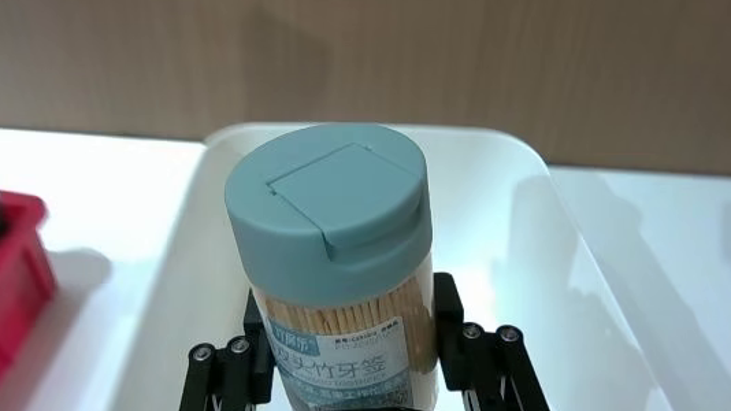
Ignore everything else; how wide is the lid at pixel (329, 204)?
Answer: roughly 4.1 centimetres
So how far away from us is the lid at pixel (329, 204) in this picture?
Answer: roughly 10.7 centimetres
